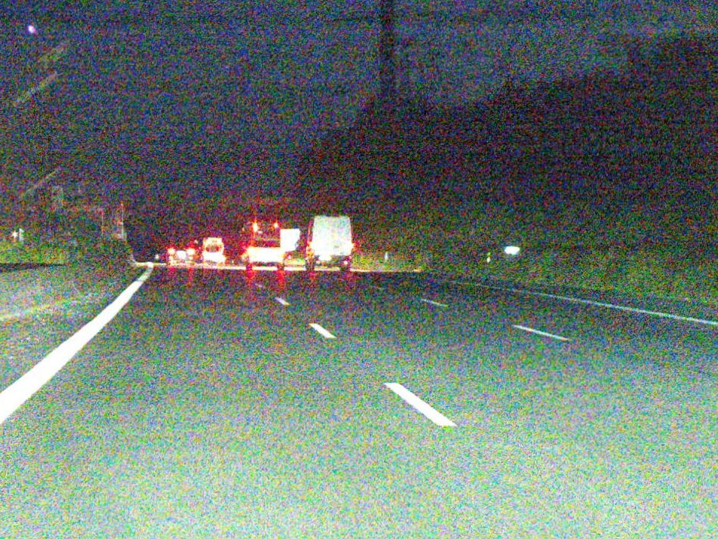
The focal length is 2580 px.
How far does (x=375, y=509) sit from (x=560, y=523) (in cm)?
106

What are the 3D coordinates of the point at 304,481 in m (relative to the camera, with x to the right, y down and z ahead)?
(-0.33, 1.27, 15.60)

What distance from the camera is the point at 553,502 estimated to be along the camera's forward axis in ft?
48.3

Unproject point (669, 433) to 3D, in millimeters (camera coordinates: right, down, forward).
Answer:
(2384, 1253, 20010)

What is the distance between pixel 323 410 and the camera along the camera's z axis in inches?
868

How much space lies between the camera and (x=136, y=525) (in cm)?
1331

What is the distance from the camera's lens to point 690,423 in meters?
21.0

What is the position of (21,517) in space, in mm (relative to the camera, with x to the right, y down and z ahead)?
(-1767, 1289, 13481)

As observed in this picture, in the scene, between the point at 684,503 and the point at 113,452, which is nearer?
the point at 684,503

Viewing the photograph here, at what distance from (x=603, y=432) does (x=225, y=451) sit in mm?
3647

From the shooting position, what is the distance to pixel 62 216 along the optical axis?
7374 centimetres

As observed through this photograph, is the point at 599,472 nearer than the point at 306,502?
No

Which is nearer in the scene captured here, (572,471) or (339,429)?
(572,471)

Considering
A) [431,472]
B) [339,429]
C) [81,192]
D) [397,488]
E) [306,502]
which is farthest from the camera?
[81,192]

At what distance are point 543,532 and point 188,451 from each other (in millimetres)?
4700

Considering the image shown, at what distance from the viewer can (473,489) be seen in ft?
50.7

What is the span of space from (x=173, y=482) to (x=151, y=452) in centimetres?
198

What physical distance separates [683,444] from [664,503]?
4150 mm

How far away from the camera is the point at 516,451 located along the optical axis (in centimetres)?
1816

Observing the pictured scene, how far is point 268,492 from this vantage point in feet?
49.2

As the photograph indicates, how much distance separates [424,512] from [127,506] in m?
1.62

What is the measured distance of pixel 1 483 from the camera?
15.3 metres

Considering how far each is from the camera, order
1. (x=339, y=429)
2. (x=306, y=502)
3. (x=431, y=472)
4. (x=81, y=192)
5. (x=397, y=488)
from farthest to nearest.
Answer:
(x=81, y=192), (x=339, y=429), (x=431, y=472), (x=397, y=488), (x=306, y=502)
